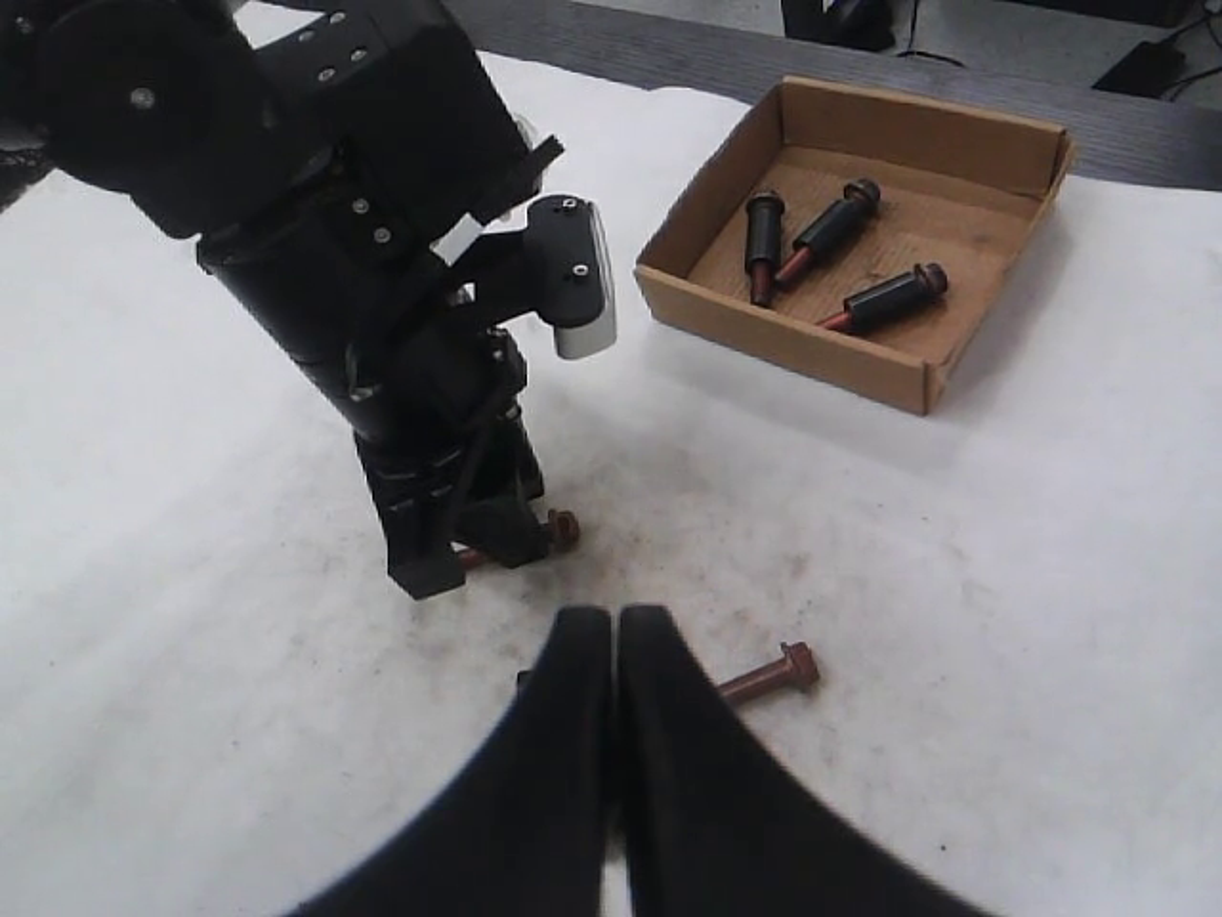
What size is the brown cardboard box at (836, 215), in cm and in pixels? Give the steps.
Actual size ≈ 16.0 cm
Edges: (703, 167), (1002, 276)
Size in pixels = √((1002 − 703)² + (276 − 167)²) = 318 px
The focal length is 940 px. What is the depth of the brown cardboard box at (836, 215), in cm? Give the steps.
Depth = focal length × actual size / size in pixels = 940 × 16.0 / 318 = 47.3 cm
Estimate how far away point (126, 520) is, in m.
0.505
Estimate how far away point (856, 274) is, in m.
0.478
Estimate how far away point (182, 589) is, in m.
0.471
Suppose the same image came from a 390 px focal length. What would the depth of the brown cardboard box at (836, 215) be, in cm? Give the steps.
Depth = focal length × actual size / size in pixels = 390 × 16.0 / 318 = 19.6 cm
